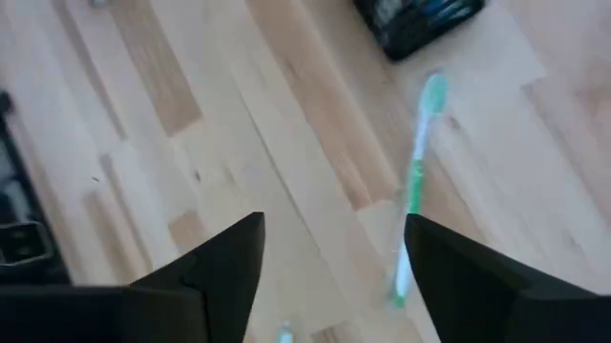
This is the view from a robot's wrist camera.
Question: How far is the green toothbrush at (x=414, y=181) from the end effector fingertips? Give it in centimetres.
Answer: 15.6 cm

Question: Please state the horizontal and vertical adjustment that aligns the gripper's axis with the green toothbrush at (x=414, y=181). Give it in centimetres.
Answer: 7.5 cm right and 3.7 cm down

